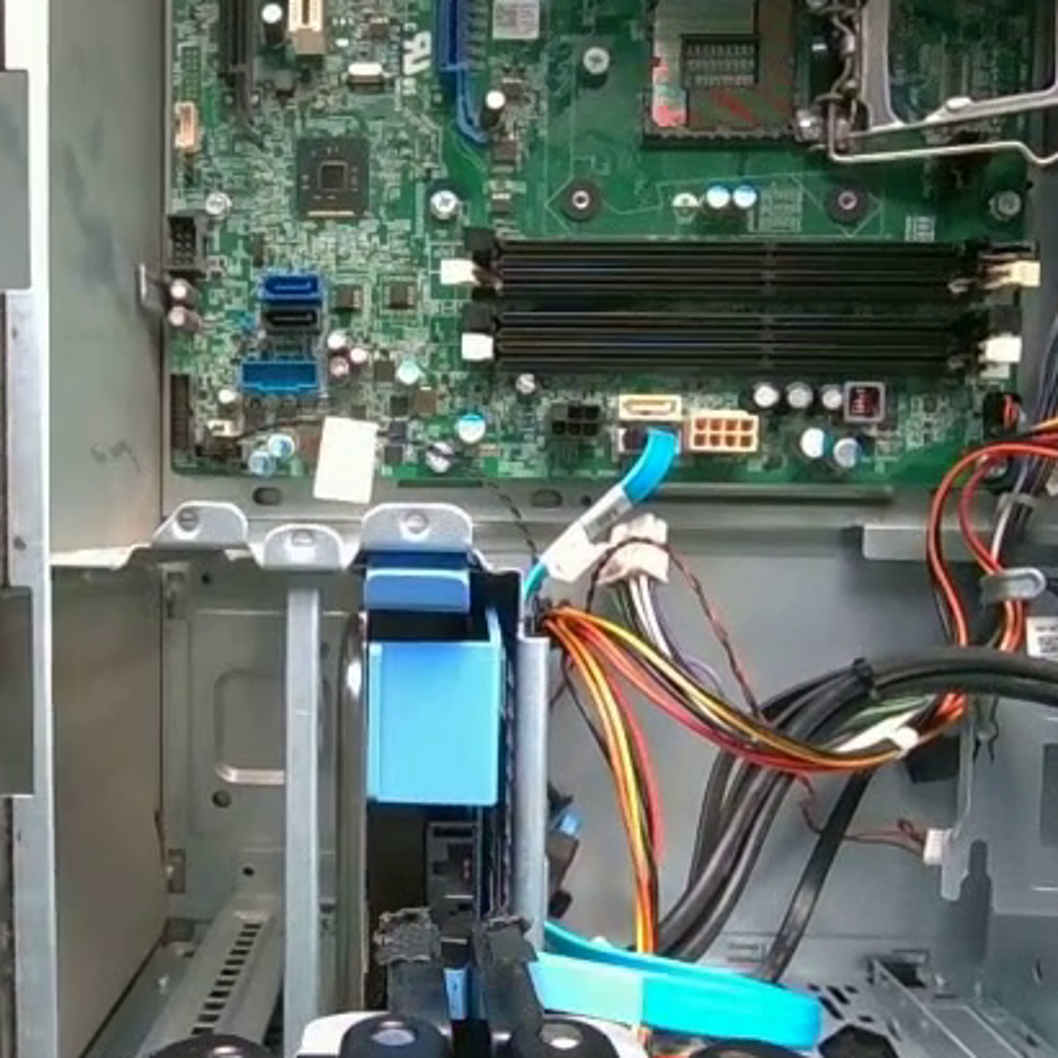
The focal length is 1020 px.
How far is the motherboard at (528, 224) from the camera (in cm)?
29.4
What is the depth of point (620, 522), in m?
0.31
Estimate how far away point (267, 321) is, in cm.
30.1
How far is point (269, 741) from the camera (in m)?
0.33
